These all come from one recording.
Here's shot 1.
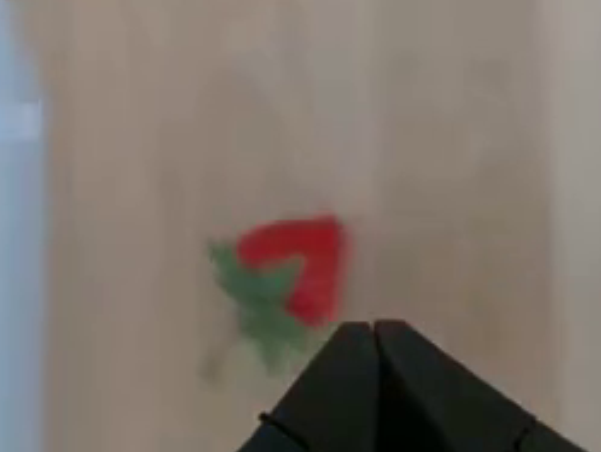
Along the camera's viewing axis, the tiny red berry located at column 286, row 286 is 215 millimeters out.
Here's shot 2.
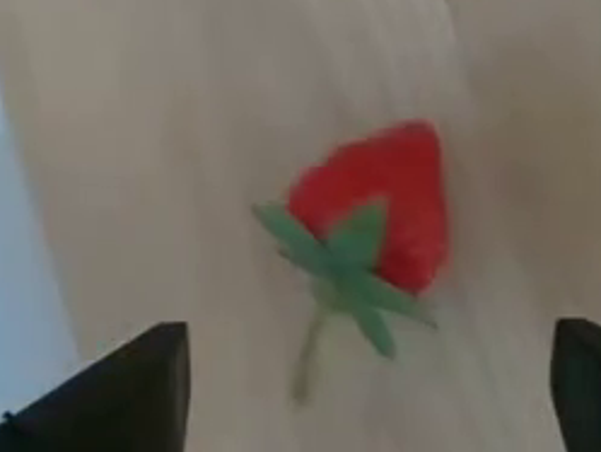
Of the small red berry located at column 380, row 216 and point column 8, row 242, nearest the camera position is the small red berry located at column 380, row 216.
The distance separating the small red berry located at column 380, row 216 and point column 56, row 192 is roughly 73 millimeters.
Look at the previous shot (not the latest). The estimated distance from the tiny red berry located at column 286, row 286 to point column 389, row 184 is 39 millimeters.
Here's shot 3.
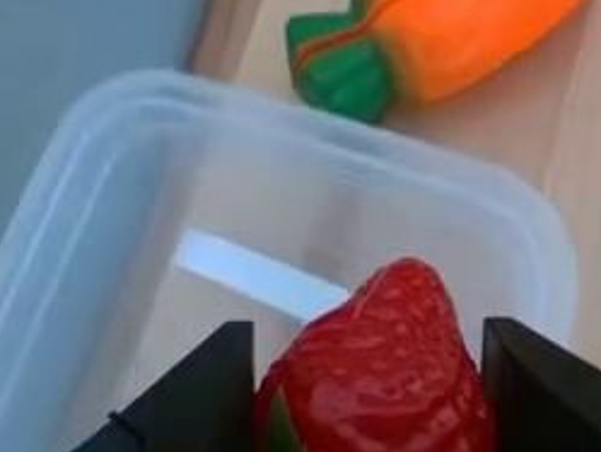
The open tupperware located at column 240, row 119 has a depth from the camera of 176 millimeters.
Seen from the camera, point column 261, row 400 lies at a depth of 88 millimeters.
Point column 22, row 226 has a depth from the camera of 183 millimeters.
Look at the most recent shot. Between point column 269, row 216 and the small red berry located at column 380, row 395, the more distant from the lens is point column 269, row 216.
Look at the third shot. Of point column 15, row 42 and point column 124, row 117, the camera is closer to point column 124, row 117.
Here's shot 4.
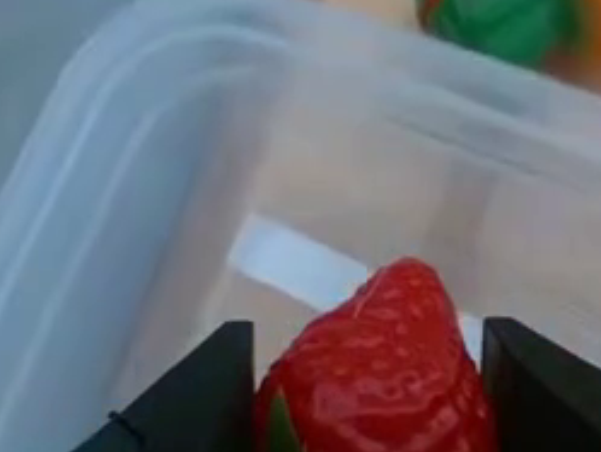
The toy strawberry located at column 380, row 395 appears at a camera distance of 81 millimeters.
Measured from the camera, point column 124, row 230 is 150 millimeters away.
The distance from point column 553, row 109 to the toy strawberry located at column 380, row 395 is 83 millimeters.
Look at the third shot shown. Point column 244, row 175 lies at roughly 213 millimeters from the camera.
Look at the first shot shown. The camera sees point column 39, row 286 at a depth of 229 millimeters.
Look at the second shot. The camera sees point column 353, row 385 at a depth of 157 millimeters.
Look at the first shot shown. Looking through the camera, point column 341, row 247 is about 213 millimeters away.
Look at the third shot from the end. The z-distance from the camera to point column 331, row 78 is 149 millimeters.
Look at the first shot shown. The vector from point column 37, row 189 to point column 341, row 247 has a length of 92 millimeters.
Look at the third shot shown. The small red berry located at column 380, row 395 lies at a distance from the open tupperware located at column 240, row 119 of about 108 millimeters.
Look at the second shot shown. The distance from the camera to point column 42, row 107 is 166 millimeters.
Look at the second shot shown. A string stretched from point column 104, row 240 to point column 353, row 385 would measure 61 millimeters.
